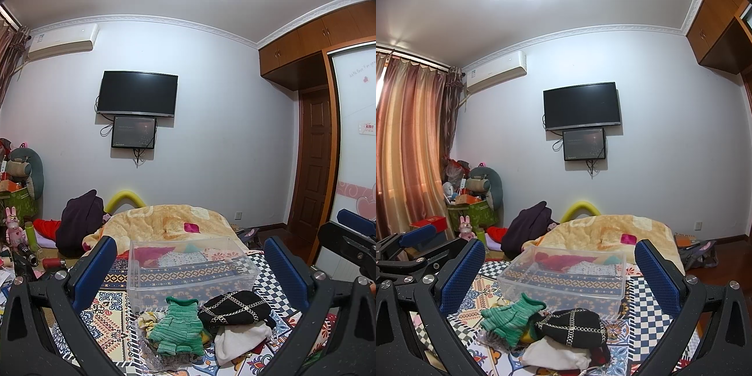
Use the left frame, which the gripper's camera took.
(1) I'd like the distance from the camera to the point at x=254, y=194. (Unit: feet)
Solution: about 6.9 feet
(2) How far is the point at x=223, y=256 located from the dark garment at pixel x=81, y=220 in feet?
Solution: about 2.5 feet
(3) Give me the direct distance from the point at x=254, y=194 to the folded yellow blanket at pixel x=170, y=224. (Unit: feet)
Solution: about 5.0 feet
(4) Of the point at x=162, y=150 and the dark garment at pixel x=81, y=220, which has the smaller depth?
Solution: the dark garment at pixel x=81, y=220
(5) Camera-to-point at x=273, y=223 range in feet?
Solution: about 7.7 feet
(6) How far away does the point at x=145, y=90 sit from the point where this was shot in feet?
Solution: about 4.7 feet
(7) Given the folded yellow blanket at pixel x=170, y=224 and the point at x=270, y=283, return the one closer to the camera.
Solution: the point at x=270, y=283
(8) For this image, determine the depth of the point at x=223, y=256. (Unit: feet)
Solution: about 1.5 feet
